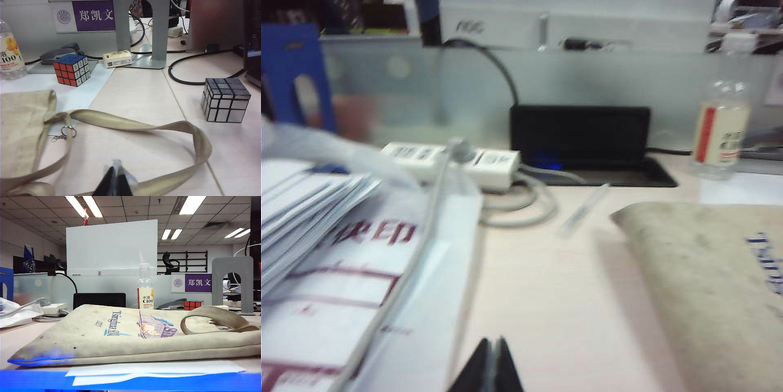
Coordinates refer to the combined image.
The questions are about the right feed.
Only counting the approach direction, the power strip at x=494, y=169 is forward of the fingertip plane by 38 cm.
